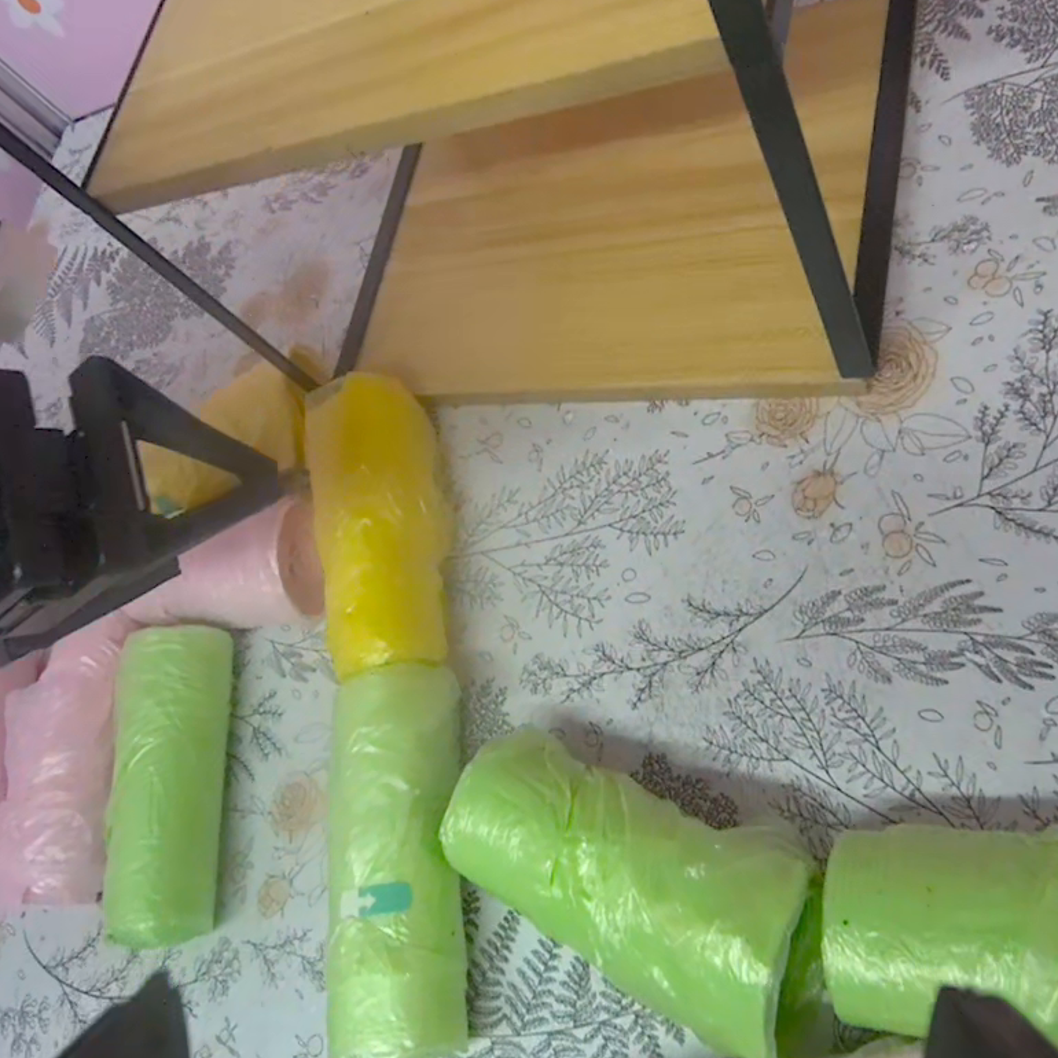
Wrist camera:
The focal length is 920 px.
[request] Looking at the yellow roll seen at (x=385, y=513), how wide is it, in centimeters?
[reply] 6.2 centimeters.
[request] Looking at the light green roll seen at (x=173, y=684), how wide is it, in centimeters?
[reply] 4.9 centimeters.
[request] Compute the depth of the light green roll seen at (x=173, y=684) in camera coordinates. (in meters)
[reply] 0.451 meters.
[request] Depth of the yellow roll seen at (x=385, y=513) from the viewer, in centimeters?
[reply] 41.7 centimeters.
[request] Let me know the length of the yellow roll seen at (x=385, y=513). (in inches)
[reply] 5.3 inches.
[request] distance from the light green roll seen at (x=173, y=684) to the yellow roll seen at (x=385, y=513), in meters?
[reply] 0.139 meters.
